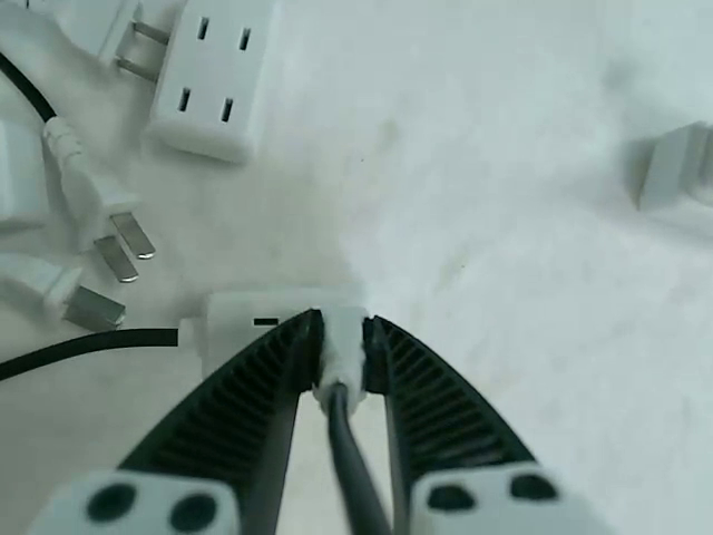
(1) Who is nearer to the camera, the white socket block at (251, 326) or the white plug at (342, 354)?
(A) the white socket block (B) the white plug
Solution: (B) the white plug
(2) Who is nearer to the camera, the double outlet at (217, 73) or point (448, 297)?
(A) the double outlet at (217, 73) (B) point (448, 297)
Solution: (A) the double outlet at (217, 73)
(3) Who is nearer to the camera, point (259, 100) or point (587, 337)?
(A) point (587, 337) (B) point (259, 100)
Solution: (B) point (259, 100)
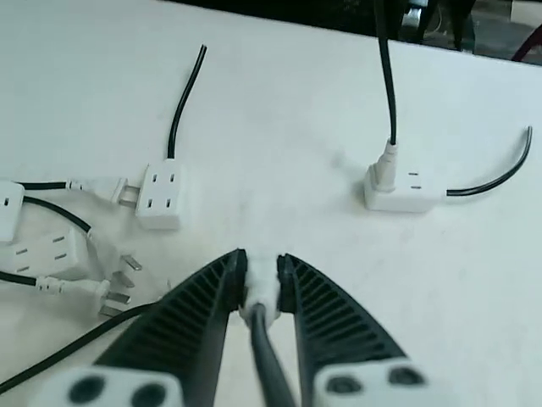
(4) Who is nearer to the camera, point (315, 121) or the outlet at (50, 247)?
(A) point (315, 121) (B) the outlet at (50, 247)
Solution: (B) the outlet at (50, 247)
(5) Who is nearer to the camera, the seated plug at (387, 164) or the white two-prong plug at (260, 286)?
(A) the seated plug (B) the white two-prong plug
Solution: (B) the white two-prong plug
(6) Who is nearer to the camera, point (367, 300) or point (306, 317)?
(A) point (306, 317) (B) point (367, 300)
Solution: (A) point (306, 317)
